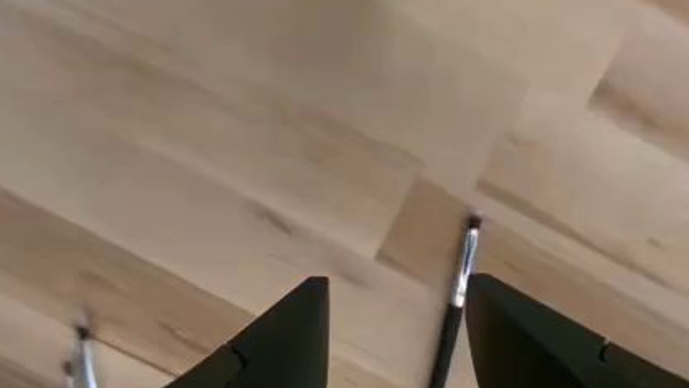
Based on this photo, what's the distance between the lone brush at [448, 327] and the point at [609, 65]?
about 4.7 inches
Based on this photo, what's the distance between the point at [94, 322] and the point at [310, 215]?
about 4.2 inches
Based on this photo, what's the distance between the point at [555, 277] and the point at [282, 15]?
about 5.9 inches
